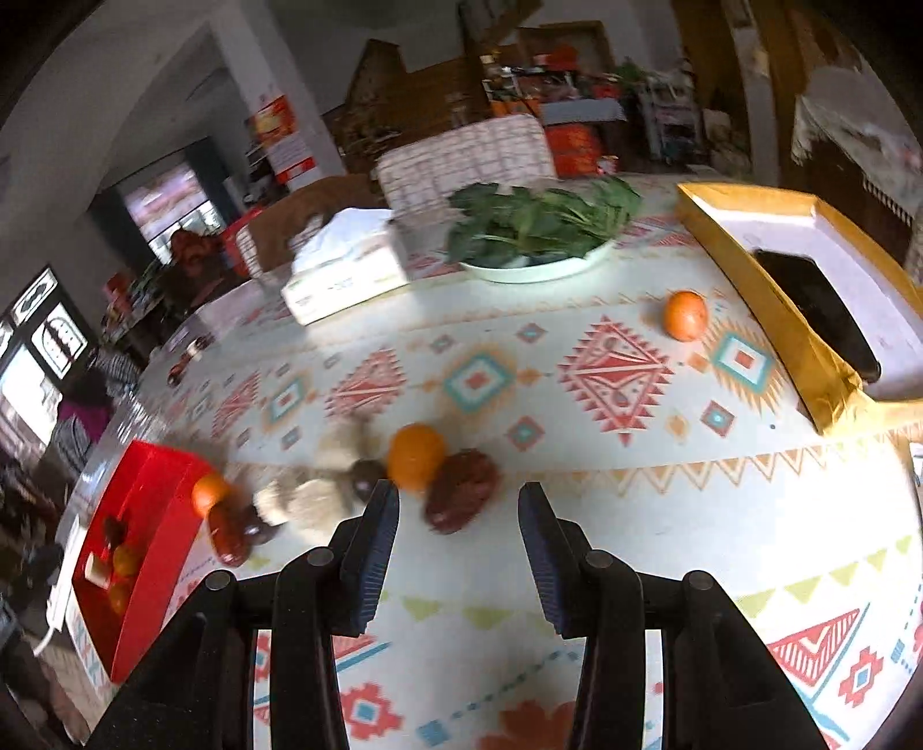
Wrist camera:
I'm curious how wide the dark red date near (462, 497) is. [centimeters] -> Roughly 2.9 centimeters.
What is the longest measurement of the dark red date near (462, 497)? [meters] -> Roughly 0.044 meters.
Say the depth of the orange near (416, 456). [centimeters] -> Roughly 17.2 centimeters.
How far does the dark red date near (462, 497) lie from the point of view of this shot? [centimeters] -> Roughly 15.9 centimeters.
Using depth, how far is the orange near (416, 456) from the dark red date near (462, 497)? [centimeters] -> Roughly 3.1 centimeters.
